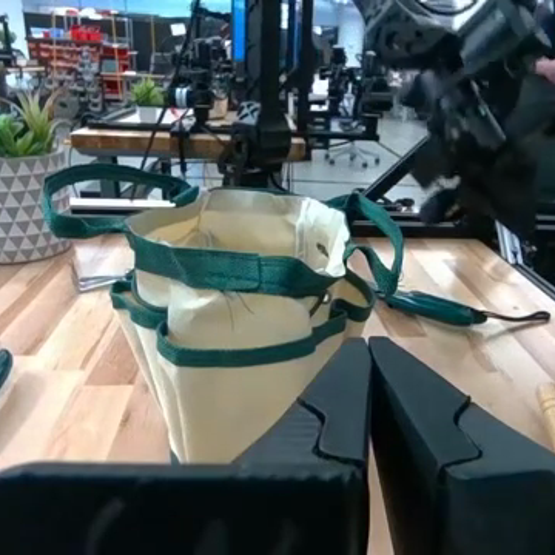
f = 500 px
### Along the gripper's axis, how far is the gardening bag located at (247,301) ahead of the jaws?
3.0 inches

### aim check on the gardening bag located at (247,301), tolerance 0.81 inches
No

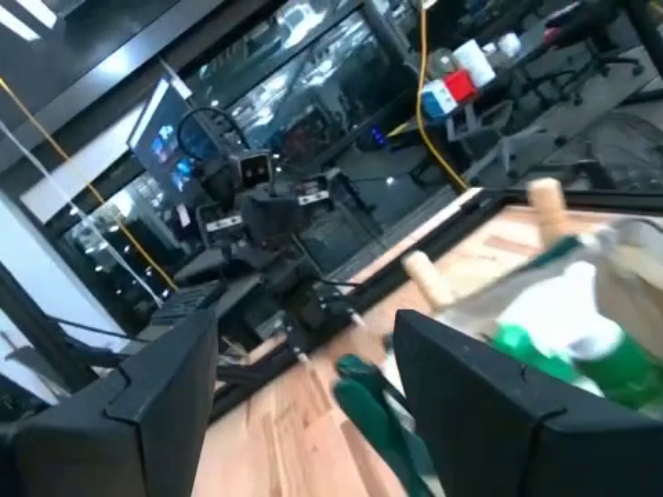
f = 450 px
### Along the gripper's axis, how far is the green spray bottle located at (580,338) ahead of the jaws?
3.5 inches

